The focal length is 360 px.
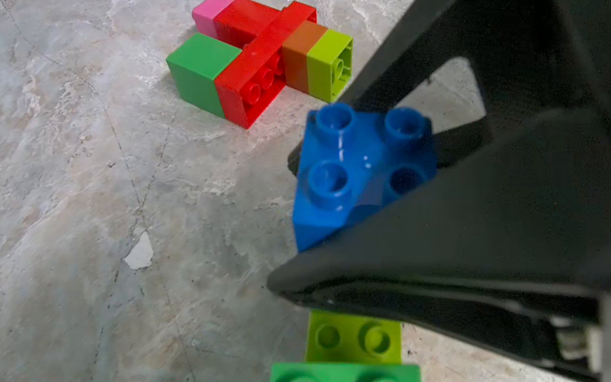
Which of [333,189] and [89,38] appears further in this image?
[89,38]

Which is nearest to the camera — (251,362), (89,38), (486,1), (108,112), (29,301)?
(486,1)

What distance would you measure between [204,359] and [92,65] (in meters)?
0.24

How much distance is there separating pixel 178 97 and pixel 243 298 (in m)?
0.15

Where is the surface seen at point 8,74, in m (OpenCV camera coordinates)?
(-0.223, -0.082, 0.300)

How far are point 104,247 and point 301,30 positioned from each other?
178 mm

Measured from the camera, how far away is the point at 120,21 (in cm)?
32.9

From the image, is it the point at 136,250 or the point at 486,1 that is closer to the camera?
the point at 486,1

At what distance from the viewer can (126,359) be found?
0.581ft

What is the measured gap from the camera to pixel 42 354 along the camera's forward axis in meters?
0.18

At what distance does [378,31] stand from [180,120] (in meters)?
0.17

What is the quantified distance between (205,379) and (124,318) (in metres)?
0.05

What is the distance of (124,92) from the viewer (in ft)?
0.92

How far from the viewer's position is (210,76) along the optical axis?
23.7cm

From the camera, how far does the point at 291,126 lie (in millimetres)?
250

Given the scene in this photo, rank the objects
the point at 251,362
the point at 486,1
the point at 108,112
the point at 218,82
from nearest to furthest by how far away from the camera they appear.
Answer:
the point at 486,1
the point at 251,362
the point at 218,82
the point at 108,112

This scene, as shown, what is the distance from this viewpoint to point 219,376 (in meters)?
0.17

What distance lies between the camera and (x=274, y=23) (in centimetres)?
26.1

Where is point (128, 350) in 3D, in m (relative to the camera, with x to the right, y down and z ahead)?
(-0.084, 0.072, 0.179)

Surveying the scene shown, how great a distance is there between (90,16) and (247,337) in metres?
0.30

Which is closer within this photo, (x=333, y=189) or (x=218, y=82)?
(x=333, y=189)

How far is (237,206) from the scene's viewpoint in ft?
0.72

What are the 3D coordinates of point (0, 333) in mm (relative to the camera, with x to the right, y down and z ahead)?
(-149, 66, 190)
